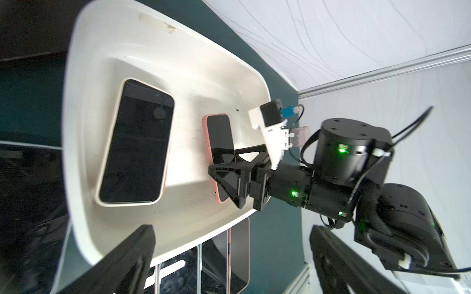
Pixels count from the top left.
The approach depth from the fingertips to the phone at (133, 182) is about 10 centimeters.
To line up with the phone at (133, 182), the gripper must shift left.
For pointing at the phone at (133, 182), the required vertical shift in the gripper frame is down.
